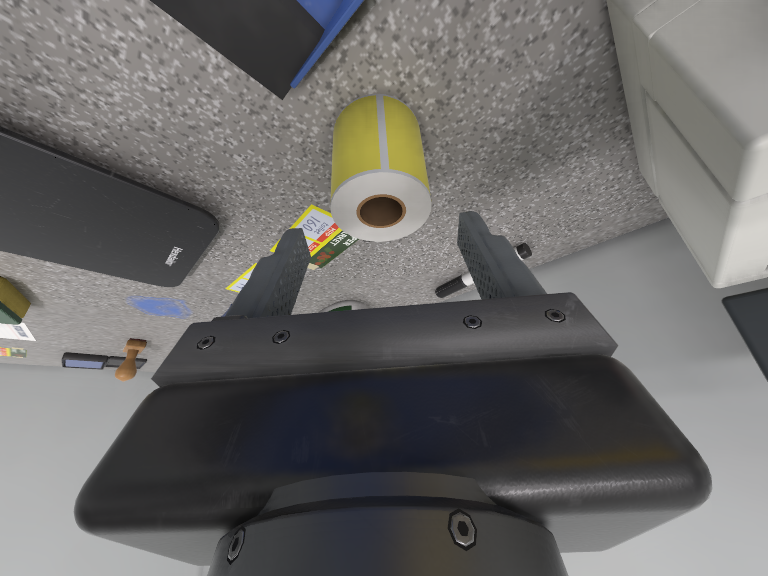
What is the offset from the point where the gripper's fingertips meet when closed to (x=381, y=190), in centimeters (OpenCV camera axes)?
(0.0, -2.1, -1.5)

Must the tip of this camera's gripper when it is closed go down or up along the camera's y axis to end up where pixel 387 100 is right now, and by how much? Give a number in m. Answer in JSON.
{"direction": "up", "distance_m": 0.078}

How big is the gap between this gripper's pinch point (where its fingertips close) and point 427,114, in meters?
0.086

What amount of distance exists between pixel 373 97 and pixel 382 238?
0.267ft

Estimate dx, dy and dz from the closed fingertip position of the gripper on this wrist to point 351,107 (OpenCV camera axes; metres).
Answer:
(-0.018, -0.076, 0.002)

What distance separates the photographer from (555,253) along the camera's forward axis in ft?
1.114

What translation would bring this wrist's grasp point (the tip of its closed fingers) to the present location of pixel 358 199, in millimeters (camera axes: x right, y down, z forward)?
(-12, -18, -10)

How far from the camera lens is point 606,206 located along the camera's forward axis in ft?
0.871

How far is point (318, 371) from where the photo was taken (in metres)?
0.066

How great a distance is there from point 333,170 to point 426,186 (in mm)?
54

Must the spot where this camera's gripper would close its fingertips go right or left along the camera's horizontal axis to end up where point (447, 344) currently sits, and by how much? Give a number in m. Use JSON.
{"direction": "right", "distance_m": 0.017}

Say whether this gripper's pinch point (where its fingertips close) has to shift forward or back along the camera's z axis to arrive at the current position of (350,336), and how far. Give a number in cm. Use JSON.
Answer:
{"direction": "back", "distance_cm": 8.9}

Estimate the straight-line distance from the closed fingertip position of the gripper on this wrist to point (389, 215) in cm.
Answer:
2.1

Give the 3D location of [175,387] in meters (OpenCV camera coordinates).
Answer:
(-0.048, 0.023, 0.065)

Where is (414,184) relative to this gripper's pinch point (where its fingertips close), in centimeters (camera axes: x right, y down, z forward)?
(1.7, -2.3, -1.7)

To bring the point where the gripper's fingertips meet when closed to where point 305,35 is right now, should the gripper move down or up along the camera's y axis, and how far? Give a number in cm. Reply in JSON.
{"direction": "up", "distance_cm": 8.9}

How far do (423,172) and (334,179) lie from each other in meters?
0.049

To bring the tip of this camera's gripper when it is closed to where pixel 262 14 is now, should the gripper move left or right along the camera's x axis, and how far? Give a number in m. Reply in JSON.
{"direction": "left", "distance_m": 0.053}

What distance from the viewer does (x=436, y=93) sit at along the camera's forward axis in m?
0.165

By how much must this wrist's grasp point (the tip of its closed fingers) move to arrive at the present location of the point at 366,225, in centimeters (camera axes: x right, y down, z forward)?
(-0.9, -0.8, 1.1)
